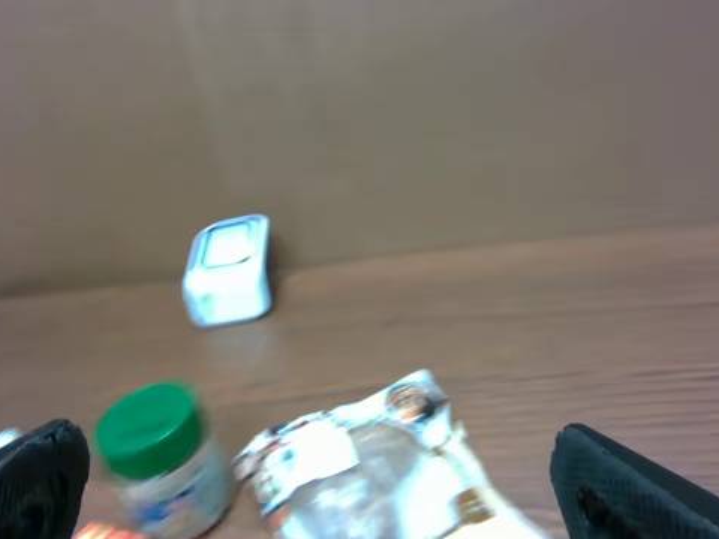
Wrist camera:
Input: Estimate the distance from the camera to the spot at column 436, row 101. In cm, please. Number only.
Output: 54.7
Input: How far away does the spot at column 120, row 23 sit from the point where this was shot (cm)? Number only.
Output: 57.1
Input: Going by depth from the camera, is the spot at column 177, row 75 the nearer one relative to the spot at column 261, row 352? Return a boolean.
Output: False
